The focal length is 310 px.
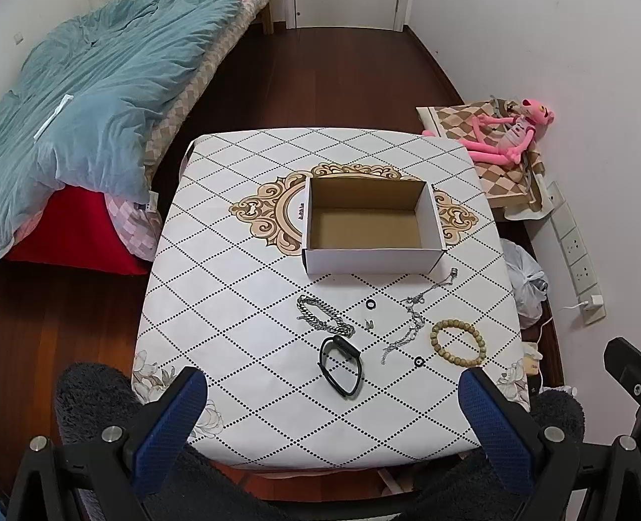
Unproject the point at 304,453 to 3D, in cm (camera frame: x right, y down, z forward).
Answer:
(-2.1, 23.1, 31.4)

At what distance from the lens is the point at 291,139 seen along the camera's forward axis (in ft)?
1.86

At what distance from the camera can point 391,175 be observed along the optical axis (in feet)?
1.71

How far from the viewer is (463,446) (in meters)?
0.31

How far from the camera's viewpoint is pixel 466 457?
31.6 centimetres

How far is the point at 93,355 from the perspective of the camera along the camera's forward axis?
2.634 feet

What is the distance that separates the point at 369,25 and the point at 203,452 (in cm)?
273.9

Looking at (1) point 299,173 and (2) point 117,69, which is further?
(2) point 117,69

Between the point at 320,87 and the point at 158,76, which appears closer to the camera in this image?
the point at 158,76

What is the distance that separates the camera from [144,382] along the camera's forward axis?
351 millimetres

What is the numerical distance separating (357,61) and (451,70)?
0.59 m

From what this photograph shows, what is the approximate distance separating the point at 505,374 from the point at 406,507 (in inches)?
9.00

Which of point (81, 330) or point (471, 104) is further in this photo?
point (471, 104)

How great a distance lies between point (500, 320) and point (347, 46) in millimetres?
2079

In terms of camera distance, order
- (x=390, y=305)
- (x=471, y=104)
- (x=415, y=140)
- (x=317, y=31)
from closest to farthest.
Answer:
(x=390, y=305), (x=415, y=140), (x=471, y=104), (x=317, y=31)

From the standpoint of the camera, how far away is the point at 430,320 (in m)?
0.39

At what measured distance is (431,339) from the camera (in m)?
0.38

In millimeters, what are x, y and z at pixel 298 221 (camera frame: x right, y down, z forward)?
(-34, -60, 473)

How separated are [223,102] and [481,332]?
5.121 ft

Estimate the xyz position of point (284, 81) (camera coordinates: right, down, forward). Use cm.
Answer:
(-20.5, -99.4, 148.5)

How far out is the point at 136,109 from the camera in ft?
1.62

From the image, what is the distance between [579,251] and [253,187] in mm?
849

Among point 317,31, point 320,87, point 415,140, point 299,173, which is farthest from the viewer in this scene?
point 317,31
